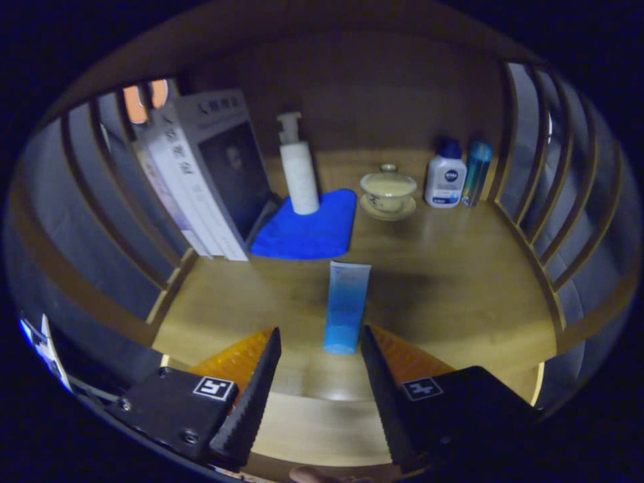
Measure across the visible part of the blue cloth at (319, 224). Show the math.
Real size ≈ 12.6 cm
Edges: (266, 224), (351, 224)
Apparent size = 351 - 266 = 85 px
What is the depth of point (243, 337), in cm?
20.6
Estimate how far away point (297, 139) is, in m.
0.274
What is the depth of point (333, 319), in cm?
19.3
